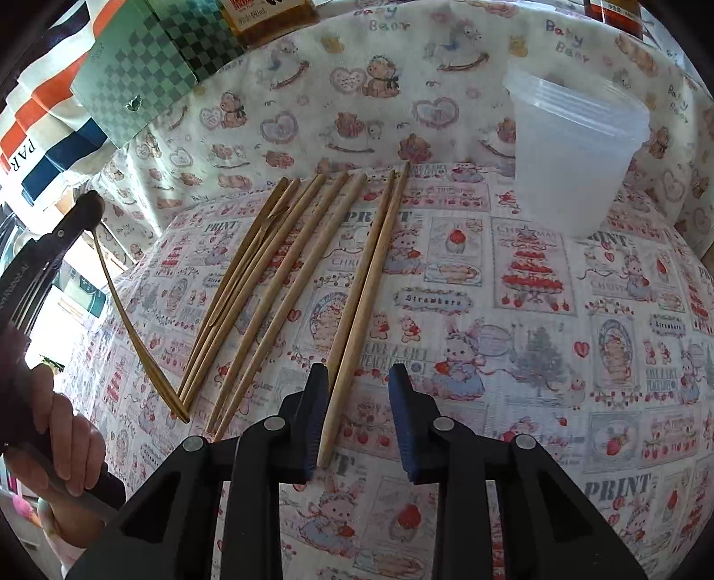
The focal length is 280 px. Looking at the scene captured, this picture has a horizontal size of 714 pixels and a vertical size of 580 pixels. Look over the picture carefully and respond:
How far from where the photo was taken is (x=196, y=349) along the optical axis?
0.575 ft

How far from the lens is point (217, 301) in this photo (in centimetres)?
19.8

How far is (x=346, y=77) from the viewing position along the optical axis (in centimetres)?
15.5

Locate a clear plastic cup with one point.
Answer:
[576,151]

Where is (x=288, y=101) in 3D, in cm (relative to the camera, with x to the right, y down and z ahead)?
(-5.7, -16.4, 17.7)

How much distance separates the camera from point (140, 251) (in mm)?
415

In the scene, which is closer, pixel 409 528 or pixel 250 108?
pixel 409 528

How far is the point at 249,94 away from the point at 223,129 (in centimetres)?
4.8

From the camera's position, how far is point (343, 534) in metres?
0.099

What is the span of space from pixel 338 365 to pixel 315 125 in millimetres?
192

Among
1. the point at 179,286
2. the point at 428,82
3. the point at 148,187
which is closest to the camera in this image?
the point at 428,82

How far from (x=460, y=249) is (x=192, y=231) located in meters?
0.295

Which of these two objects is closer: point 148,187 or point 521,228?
point 521,228

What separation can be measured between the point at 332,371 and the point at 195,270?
0.187 metres

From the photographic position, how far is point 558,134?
0.089 meters

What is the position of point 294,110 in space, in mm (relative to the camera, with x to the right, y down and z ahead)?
(-52, -159, 184)

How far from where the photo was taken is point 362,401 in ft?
0.439

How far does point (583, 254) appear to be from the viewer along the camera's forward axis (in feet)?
0.439
